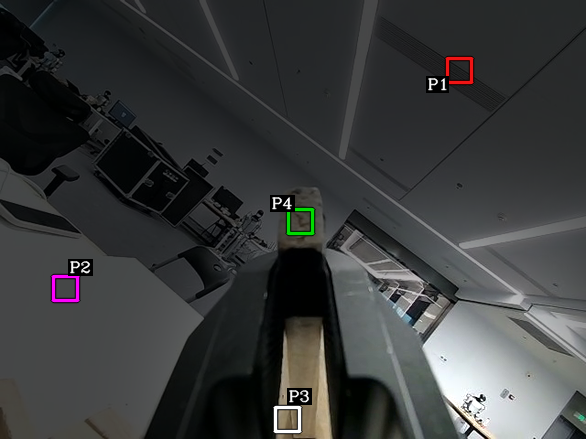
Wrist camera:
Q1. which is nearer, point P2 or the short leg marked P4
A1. short leg marked P4

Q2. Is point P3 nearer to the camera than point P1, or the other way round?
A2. point P3

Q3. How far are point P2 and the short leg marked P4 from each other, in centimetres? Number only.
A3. 56

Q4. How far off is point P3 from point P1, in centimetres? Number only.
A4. 258

